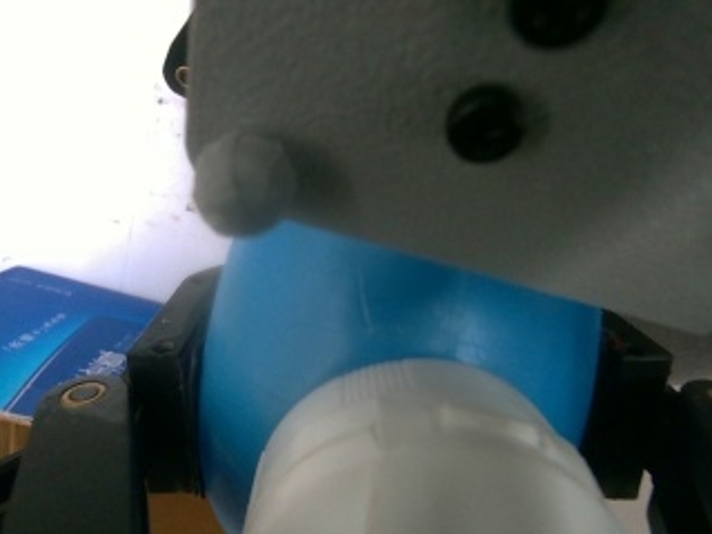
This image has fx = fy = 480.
Does the photo show a bottle?
yes
